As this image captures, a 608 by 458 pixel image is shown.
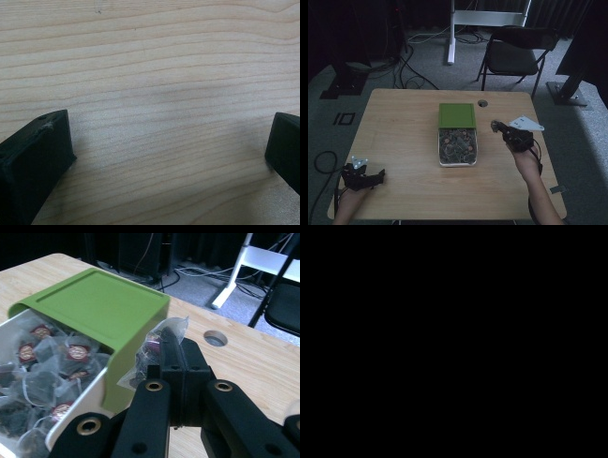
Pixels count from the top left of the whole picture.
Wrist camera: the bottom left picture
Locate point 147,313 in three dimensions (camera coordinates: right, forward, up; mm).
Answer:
(-3, 241, 38)

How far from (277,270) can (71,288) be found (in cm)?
166.6

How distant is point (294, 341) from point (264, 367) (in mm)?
1233

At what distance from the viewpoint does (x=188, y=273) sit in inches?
77.36

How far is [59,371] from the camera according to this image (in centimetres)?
20.6

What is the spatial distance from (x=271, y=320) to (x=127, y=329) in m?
0.789

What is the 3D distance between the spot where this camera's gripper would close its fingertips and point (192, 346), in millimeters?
13

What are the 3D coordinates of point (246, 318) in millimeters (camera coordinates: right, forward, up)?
(722, 1489, 199)

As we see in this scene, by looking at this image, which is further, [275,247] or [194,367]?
[275,247]

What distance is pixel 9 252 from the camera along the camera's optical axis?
40.43 inches

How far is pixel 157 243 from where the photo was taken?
146.7cm

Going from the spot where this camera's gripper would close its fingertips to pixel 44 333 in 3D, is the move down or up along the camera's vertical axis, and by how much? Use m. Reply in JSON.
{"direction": "up", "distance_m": 0.020}

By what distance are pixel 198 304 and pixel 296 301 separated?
76.6cm

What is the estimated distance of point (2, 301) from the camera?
44.7cm

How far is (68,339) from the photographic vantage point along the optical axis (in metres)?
0.220

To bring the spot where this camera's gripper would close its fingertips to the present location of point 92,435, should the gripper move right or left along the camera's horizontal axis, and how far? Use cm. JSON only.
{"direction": "left", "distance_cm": 2.8}

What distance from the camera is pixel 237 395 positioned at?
67 mm

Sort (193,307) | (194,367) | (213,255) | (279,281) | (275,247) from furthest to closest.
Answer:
(213,255) → (275,247) → (279,281) → (193,307) → (194,367)

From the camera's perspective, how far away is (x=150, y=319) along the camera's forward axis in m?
0.235

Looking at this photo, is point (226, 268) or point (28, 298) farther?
point (226, 268)

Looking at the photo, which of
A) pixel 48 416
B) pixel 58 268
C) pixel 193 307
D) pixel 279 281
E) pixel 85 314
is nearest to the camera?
pixel 48 416

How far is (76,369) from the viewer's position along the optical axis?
20.8cm

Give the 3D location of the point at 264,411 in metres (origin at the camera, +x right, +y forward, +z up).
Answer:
(0.174, 0.304, -0.101)

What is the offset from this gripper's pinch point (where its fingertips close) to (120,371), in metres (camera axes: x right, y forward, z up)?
(-0.043, 0.105, -0.021)

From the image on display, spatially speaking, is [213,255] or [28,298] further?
[213,255]

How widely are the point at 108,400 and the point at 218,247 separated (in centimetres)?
207.3

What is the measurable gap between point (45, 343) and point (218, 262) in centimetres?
210.5
